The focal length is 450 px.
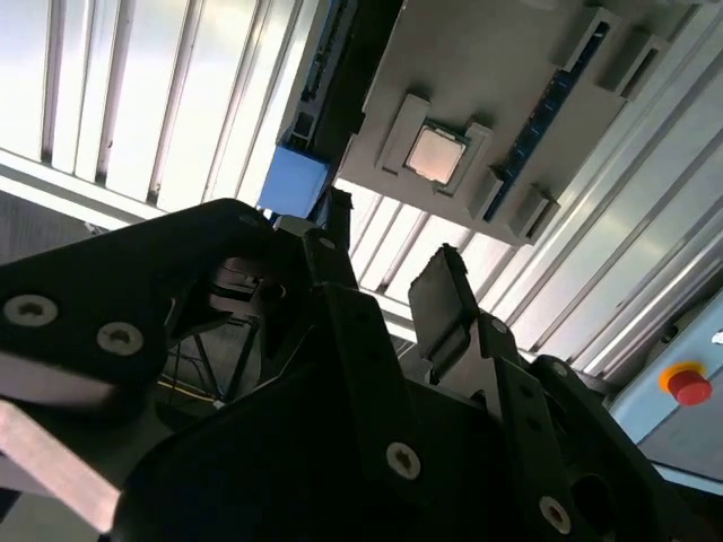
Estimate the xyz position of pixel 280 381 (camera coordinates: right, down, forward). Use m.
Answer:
(-0.014, 0.019, 0.078)

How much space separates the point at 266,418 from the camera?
6.9 centimetres

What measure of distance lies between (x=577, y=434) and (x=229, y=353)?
5.032ft

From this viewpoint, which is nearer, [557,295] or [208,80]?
[208,80]

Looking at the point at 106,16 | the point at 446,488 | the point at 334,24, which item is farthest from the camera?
the point at 106,16

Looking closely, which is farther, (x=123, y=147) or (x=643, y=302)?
(x=643, y=302)

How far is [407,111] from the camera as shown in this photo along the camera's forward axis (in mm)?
292

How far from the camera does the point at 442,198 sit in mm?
331

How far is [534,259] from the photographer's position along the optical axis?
1.212 feet

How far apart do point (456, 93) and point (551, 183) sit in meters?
0.10

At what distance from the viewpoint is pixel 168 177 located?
34.0 centimetres

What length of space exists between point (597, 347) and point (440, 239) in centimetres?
19.3

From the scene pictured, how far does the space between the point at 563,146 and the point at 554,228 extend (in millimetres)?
70

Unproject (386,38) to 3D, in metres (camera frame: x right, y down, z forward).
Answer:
(0.009, -0.076, 0.148)

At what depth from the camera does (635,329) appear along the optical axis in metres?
0.40

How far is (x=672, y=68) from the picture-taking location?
0.953 ft

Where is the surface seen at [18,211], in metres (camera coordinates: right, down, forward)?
(-0.992, -0.166, 1.289)

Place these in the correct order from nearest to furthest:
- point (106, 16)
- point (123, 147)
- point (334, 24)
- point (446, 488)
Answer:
point (446, 488)
point (334, 24)
point (106, 16)
point (123, 147)

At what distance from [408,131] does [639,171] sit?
0.18 meters

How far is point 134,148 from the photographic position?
32.9 centimetres

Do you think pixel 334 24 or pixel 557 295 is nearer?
pixel 334 24

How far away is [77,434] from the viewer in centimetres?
5.9

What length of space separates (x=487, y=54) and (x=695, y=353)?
0.982ft
